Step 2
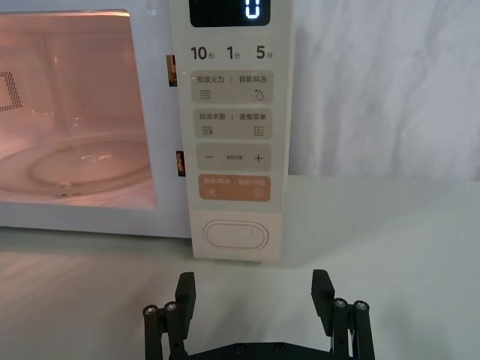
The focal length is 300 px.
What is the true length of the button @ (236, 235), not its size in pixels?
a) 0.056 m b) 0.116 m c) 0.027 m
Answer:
a
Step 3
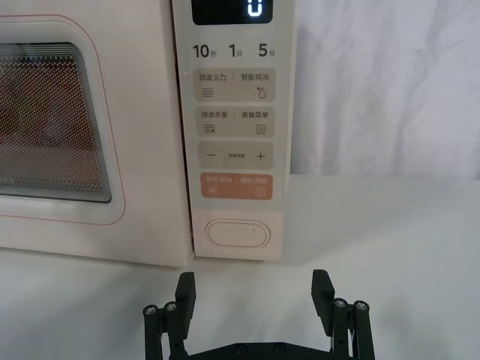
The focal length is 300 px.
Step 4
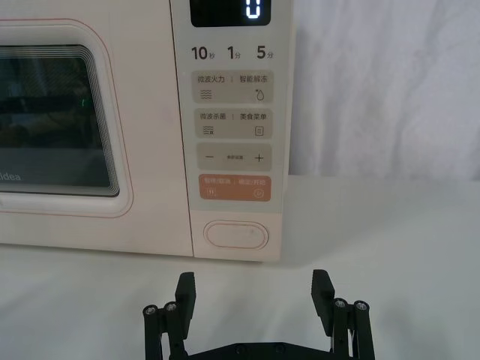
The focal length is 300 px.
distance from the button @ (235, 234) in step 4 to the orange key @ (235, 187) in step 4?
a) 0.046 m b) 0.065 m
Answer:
a
